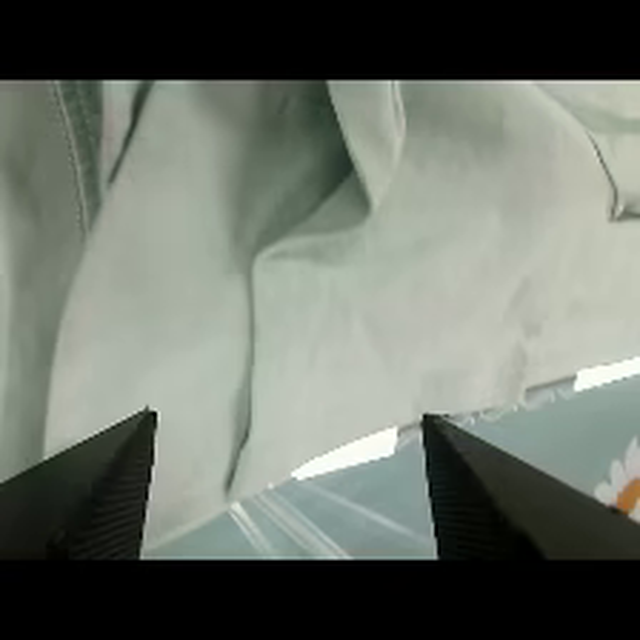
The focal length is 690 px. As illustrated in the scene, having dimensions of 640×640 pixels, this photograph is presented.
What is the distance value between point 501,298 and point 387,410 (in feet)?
0.25

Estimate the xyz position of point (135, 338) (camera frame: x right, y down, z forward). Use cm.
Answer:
(-5.1, 0.2, 21.5)

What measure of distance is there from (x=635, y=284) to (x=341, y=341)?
215mm

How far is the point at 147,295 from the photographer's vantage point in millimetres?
212

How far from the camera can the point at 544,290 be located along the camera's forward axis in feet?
1.11

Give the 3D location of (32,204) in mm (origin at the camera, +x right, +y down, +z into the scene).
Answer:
(-72, -35, 187)

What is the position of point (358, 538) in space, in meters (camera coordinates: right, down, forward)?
(0.028, 0.097, 0.322)

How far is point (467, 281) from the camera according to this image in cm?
30.0

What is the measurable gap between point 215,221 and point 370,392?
0.360 feet

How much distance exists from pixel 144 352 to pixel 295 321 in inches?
2.38

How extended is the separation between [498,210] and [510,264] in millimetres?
28

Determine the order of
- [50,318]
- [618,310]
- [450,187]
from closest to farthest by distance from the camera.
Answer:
[50,318] → [450,187] → [618,310]

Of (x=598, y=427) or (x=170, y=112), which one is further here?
(x=598, y=427)

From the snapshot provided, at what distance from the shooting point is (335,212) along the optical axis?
0.25 meters

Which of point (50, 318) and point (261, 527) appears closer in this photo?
point (50, 318)

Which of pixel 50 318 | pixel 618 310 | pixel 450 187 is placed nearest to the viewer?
pixel 50 318

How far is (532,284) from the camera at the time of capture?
0.33 metres

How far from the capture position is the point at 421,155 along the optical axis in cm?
26.4

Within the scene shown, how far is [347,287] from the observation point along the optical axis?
0.26 meters

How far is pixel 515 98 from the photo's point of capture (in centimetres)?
28.5

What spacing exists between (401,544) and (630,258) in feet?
0.66

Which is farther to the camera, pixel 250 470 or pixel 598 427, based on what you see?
pixel 598 427

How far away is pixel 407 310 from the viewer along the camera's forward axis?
11.23 inches
